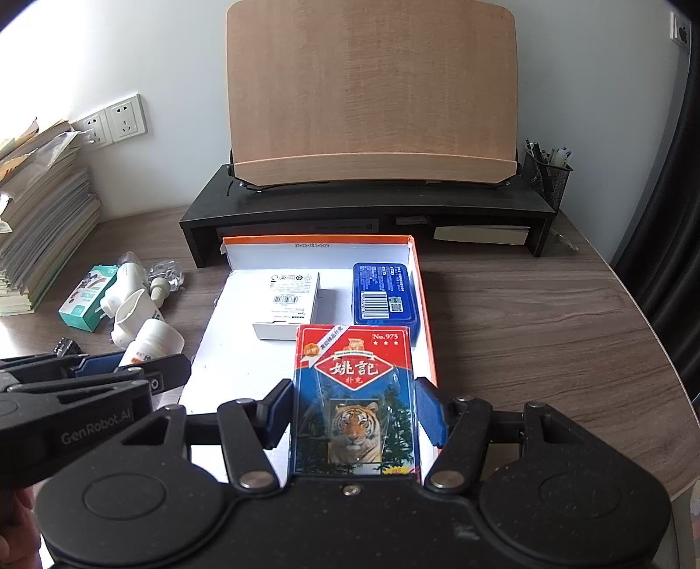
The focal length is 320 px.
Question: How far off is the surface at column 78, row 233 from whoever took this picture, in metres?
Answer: 0.487 m

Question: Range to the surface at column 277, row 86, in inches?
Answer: 13.4 in

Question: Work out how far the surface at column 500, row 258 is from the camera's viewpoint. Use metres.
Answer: 0.416 m

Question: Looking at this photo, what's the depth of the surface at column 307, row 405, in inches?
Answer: 5.2 in

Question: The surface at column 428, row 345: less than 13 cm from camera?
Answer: No

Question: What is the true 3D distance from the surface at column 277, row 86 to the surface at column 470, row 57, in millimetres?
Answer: 258 mm

